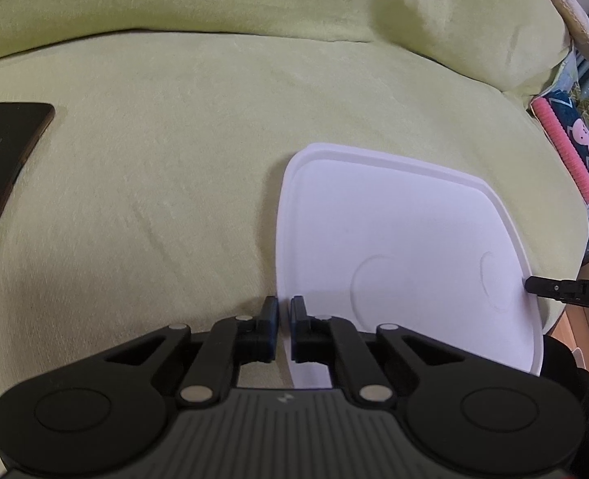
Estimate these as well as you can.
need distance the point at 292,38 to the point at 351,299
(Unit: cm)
33.7 cm

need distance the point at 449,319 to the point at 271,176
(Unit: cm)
15.6 cm

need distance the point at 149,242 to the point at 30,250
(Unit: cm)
7.6 cm

